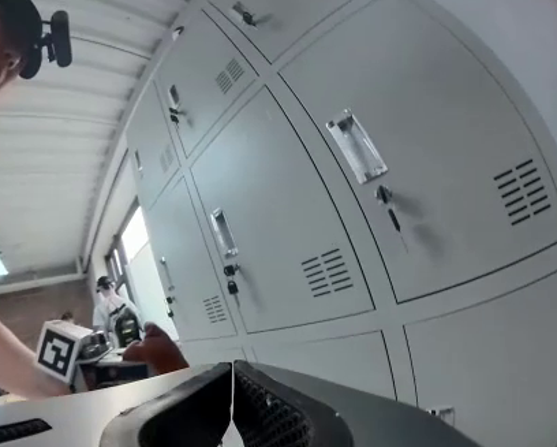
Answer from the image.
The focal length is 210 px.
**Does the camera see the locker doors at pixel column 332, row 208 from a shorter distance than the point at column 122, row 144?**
Yep.

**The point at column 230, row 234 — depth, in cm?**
26.6cm.

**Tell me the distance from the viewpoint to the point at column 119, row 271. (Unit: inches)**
98.0in.

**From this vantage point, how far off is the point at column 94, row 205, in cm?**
193.2cm.

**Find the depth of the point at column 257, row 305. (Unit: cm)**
24.1cm.

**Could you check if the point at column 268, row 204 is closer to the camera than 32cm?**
Yep.

